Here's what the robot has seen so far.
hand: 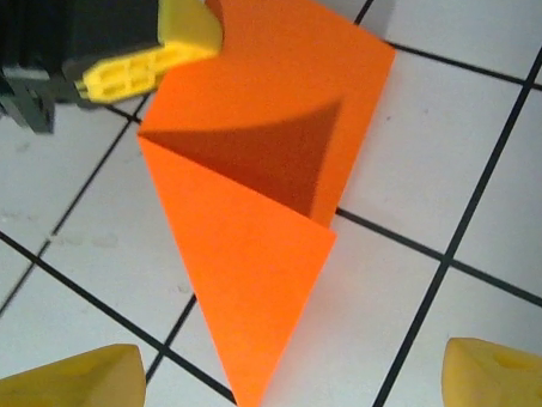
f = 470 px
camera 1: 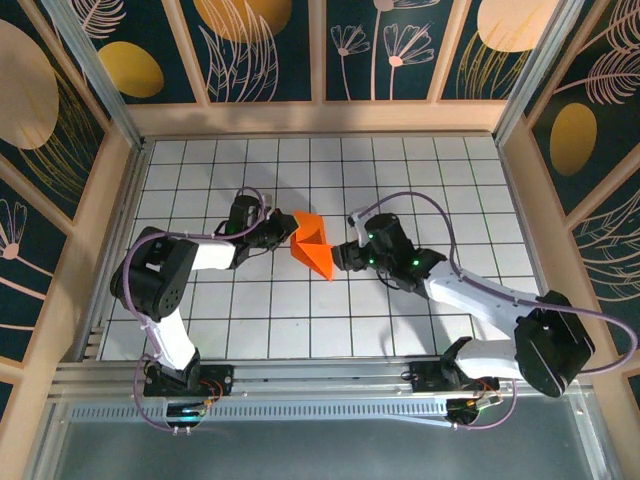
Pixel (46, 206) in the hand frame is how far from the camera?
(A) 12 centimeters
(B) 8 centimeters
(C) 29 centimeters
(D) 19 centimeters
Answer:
(C) 29 centimeters
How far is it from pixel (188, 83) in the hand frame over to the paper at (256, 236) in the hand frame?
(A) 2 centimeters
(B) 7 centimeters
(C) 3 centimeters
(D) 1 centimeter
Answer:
(B) 7 centimeters
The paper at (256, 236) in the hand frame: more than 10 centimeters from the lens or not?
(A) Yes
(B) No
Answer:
(A) Yes
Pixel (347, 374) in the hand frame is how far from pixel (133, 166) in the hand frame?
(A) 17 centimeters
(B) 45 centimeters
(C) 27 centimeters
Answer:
(A) 17 centimeters
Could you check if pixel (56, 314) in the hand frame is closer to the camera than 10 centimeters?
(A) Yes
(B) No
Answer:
(B) No
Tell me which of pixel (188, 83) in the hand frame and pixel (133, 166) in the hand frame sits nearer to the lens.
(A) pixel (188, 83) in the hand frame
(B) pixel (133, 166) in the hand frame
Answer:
(A) pixel (188, 83) in the hand frame
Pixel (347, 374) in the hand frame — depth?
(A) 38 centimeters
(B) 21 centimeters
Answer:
(B) 21 centimeters
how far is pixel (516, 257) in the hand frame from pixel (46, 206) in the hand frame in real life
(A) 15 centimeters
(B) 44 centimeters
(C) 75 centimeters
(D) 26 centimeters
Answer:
(D) 26 centimeters
